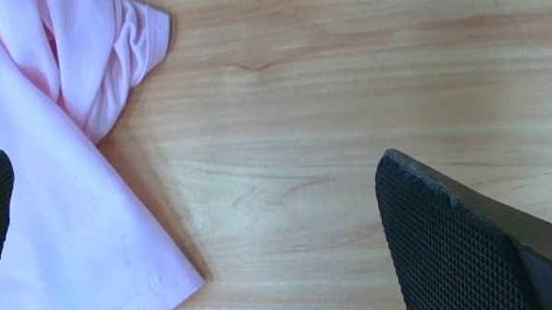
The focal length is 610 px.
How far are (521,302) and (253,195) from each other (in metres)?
0.248

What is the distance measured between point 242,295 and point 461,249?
0.799 ft

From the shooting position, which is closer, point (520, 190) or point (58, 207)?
point (520, 190)

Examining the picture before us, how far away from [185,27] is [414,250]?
0.796 ft

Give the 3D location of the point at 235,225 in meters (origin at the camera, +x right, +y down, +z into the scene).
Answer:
(-0.023, 0.037, 0.337)

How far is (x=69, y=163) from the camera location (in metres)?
0.331

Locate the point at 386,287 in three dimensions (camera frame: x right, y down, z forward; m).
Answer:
(0.052, 0.063, 0.314)

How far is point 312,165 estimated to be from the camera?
0.322 m

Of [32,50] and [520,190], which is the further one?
[32,50]

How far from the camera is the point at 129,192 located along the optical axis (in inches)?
13.29

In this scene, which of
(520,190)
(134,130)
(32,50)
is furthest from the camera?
(134,130)

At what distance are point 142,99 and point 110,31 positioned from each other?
4.5 cm

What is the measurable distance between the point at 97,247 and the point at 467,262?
268 mm

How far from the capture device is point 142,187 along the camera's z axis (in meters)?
0.354

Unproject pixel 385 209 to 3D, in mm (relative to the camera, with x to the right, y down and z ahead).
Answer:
(24, 12, 147)

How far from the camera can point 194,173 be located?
0.343m

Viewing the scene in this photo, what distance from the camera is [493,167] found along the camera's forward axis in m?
0.296

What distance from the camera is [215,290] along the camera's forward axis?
34.3 cm

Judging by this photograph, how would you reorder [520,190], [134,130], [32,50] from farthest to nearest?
1. [134,130]
2. [32,50]
3. [520,190]

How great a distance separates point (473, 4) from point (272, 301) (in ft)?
0.589

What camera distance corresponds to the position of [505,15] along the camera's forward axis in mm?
290

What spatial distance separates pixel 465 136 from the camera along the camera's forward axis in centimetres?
29.9

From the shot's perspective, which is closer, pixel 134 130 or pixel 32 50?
pixel 32 50
